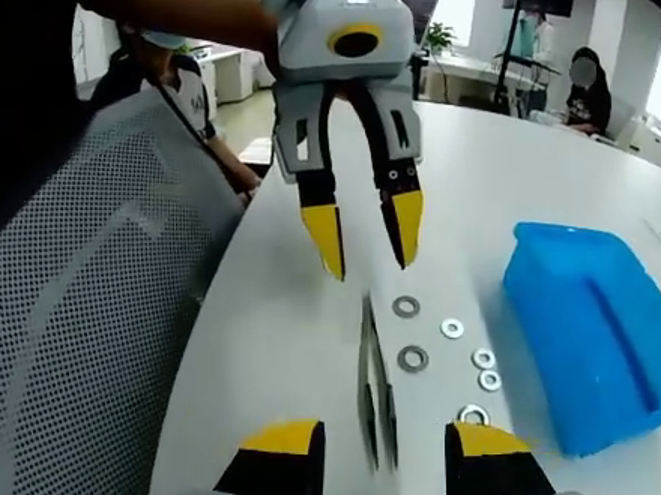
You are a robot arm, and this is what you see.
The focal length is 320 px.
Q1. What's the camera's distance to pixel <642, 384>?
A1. 13.2 centimetres

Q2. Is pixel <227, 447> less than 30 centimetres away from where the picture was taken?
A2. yes

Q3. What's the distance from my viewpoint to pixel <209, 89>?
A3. 304.2 centimetres

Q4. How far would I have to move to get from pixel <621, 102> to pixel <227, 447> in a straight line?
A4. 268.7 centimetres

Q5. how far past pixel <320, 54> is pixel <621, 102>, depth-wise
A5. 122.2 centimetres

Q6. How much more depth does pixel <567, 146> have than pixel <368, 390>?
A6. 37.8 centimetres

